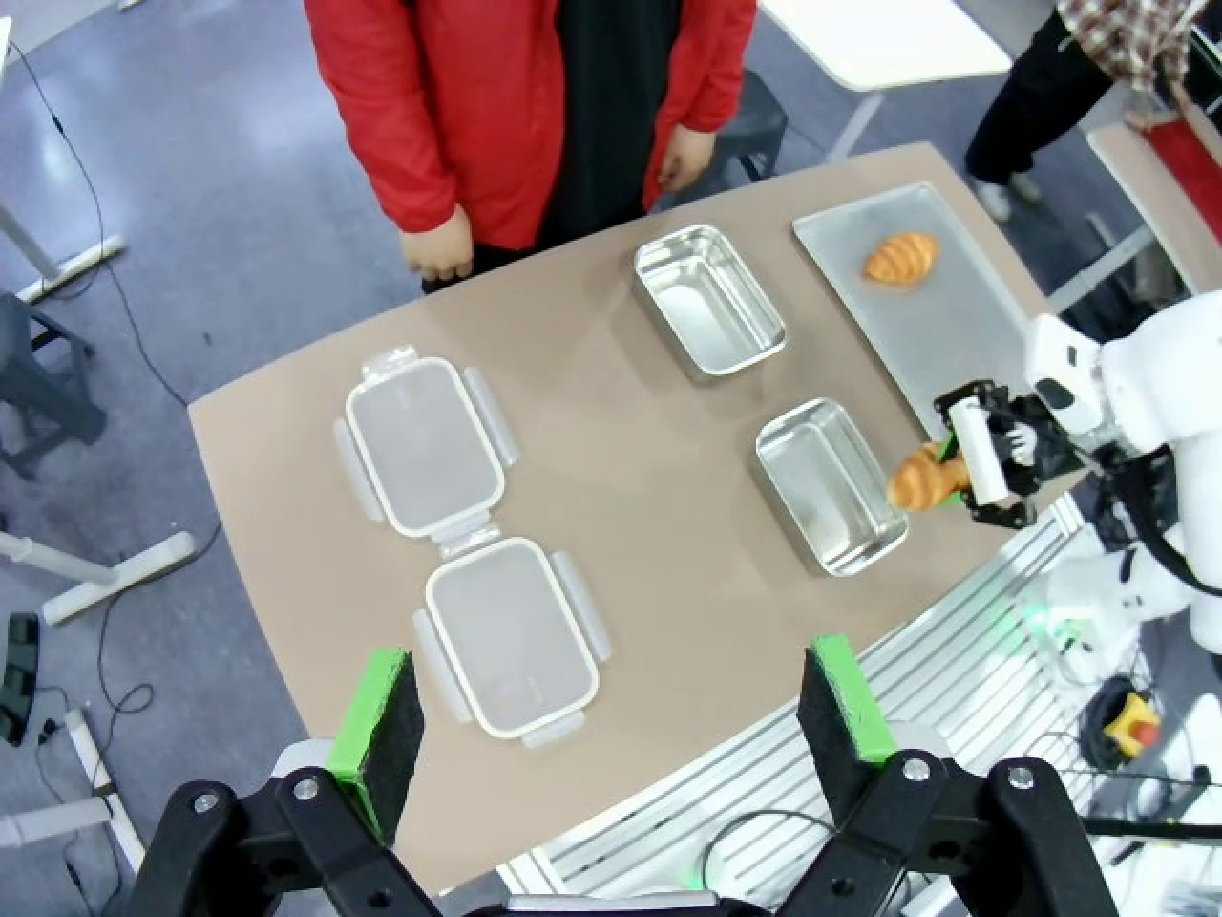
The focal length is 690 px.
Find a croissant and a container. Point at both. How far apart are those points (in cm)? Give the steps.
Croissant: pixel (902, 262), depth ≈ 86.8 cm
Container: pixel (711, 310), depth ≈ 83.2 cm
Gap across the image ≈ 29.1 cm
Depth gap = 86.8 − 83.2 = 3.6 cm
Straight-line distance = √(gap across the image² + depth gap²) = √(29.1² + 3.6²) = 29.3 cm
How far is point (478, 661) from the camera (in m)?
0.67
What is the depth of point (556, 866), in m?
0.74
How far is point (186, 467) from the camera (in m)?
1.53
